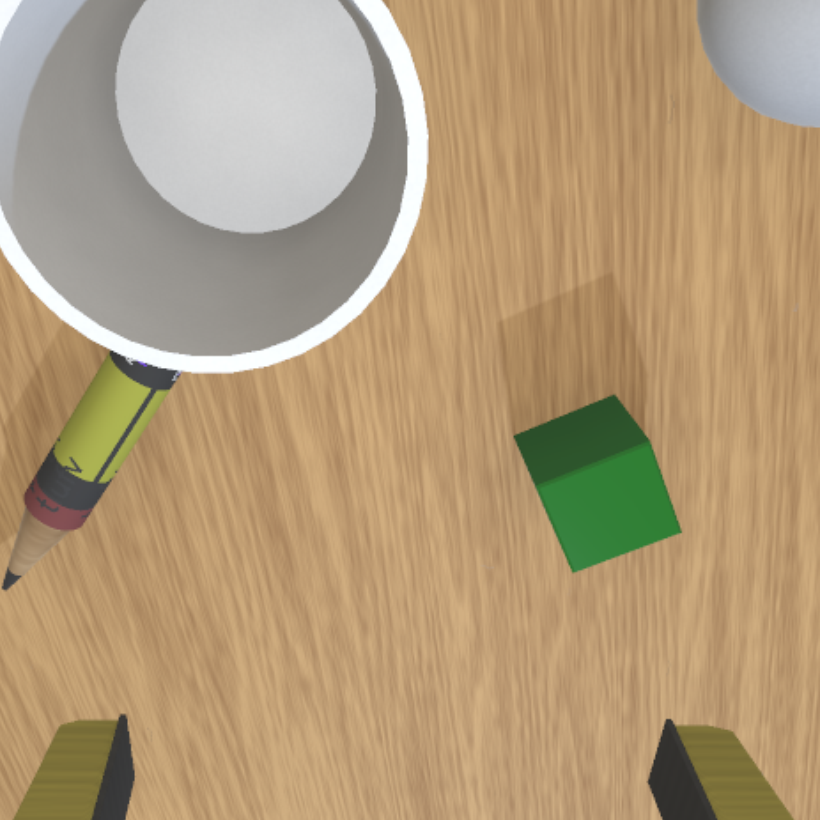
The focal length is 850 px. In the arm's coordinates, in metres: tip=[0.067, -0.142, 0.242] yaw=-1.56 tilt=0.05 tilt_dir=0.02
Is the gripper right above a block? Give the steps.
Block: at (599, 482)
Where the gripper would land: (356, 345)
Error right in the image ≈ 0.063 m
Error up in the image ≈ -0.025 m
Image right, in the arm's axes = (cos(yaw), sin(yaw)) = (cos(-1.56), sin(-1.56)) = (0.011, -1.000)
Image up, in the arm's axes = (-sin(yaw), cos(yaw)) = (1.000, 0.011)
Move = error right × image right + error up × image up = 0.063 × (0.011, -1.000) + (-0.025) × (1.000, 0.011) = (-0.024, -0.063) m
New position = tip + move = (0.067, -0.142) + (-0.024, -0.063) = (0.043, -0.205) m
Length of the move = √((-0.024)² + (-0.063)²) = 0.067 m
Lined up (within 0.02 m)? 0.067 ≥ 0.02, so no
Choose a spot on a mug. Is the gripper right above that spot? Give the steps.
Mug: at (197, 140)
Where the gripper would land: (356, 345)
Error right in the image ≈ -0.041 m
Error up in the image ≈ 0.054 m
Image right, in the arm's axes = (cos(yaw), sin(yaw)) = (cos(-1.56), sin(-1.56)) = (0.011, -1.000)
Image up, in the arm's axes = (-sin(yaw), cos(yaw)) = (1.000, 0.011)
Move = error right × image right + error up × image up = -0.041 × (0.011, -1.000) + 0.054 × (1.000, 0.011) = (0.054, 0.042) m
New position = tip + move = (0.067, -0.142) + (0.054, 0.042) = (0.121, -0.100) m
Length of the move = √(0.054² + 0.042²) = 0.068 m
Lined up (within 0.02 m)? 0.068 ≥ 0.02, so no
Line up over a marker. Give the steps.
Marker: at (87, 456)
Where the gripper would land: (356, 345)
Error right in the image ≈ -0.072 m
Error up in the image ≈ -0.025 m
Image right, in the arm's axes = (cos(yaw), sin(yaw)) = (cos(-1.56), sin(-1.56)) = (0.011, -1.000)
Image up, in the arm's axes = (-sin(yaw), cos(yaw)) = (1.000, 0.011)
Move = error right × image right + error up × image up = -0.072 × (0.011, -1.000) + (-0.025) × (1.000, 0.011) = (-0.026, 0.072) m
New position = tip + move = (0.067, -0.142) + (-0.026, 0.072) = (0.041, -0.070) m
Length of the move = √((-0.026)² + 0.072²) = 0.077 m
Already lined up (within 0.02 m)? 0.077 ≥ 0.02, so no
